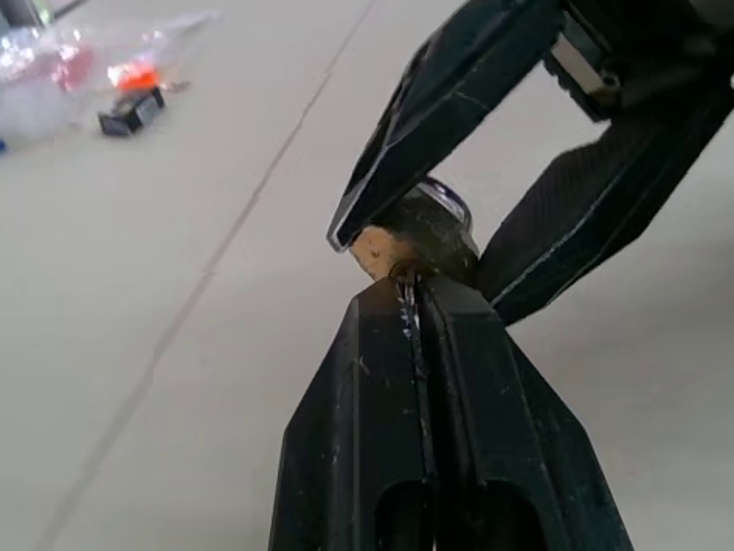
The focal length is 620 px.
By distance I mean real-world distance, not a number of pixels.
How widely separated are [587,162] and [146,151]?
0.36m

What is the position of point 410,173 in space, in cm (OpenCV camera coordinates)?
(0.7, -1.7, 10.2)

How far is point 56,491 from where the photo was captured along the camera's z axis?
239 mm

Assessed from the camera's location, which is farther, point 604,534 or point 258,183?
point 258,183

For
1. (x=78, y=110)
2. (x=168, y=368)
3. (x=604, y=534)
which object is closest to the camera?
(x=604, y=534)

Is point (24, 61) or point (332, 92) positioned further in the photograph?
point (24, 61)

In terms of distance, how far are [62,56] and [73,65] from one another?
0.03m

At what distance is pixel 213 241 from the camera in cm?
33.1

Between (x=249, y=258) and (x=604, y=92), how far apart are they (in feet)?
0.72

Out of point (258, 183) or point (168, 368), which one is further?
point (258, 183)

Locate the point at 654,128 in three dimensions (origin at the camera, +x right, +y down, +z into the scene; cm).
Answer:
(5.5, -2.8, 11.7)

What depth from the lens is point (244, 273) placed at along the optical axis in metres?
0.31

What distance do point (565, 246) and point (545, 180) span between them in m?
0.02

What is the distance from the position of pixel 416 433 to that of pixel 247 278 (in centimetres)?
25.0

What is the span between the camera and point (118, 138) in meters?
0.44

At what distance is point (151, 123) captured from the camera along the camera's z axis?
1.467 ft

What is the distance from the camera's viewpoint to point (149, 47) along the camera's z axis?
54.6cm

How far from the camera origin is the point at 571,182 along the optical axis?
4.64 inches

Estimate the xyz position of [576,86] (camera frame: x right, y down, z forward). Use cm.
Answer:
(4.5, -4.1, 13.1)

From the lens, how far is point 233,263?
0.32 m

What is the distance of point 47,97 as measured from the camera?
458mm

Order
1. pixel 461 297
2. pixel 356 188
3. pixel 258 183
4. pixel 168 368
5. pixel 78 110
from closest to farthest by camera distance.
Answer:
pixel 461 297, pixel 356 188, pixel 168 368, pixel 258 183, pixel 78 110

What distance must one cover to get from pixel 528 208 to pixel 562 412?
6.0 centimetres
